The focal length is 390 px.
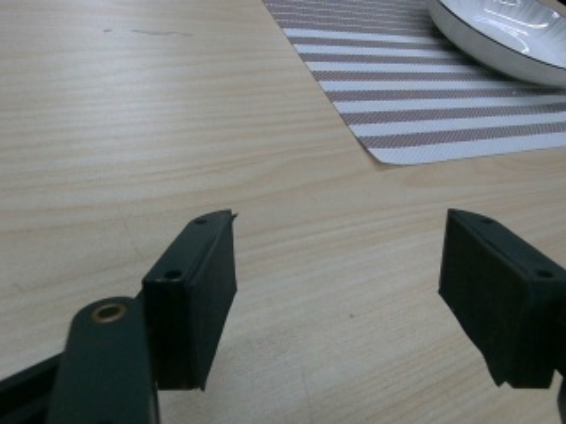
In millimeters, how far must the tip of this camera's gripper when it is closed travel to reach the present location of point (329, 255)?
56

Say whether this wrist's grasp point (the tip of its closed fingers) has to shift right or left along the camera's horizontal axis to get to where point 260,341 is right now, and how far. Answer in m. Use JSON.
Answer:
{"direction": "left", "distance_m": 0.025}

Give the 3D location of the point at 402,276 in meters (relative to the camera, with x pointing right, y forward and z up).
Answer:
(0.053, 0.168, -0.029)

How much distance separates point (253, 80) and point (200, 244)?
0.587 ft

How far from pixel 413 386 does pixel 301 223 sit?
80 mm

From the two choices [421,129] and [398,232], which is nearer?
[398,232]

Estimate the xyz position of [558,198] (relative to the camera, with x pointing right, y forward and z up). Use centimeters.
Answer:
(17.4, 23.0, 0.8)

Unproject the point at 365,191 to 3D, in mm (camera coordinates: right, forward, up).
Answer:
(43, 197, 11)

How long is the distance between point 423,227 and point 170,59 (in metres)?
0.176

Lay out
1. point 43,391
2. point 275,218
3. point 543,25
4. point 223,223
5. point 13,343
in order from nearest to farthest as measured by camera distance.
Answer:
point 43,391 → point 223,223 → point 13,343 → point 275,218 → point 543,25

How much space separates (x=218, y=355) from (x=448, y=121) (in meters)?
0.218

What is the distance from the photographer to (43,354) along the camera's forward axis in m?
0.122

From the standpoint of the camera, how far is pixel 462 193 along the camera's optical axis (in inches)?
8.39

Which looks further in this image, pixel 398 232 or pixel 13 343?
pixel 398 232

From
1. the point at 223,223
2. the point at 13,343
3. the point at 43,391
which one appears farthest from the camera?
the point at 13,343

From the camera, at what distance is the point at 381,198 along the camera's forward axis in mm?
196

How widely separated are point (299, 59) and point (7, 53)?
16.7 centimetres

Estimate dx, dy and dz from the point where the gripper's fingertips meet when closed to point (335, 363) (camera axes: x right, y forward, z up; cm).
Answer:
(0.1, 2.5, -4.7)

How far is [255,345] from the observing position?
13.6 centimetres

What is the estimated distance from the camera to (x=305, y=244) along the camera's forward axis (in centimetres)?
16.8

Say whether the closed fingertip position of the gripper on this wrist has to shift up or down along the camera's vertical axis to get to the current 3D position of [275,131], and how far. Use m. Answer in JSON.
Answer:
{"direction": "up", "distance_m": 0.052}

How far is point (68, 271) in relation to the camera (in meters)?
0.140

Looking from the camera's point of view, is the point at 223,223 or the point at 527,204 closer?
the point at 223,223

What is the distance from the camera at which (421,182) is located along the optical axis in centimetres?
21.1

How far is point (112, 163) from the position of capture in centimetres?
17.5

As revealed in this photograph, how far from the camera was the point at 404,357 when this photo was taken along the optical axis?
144 mm
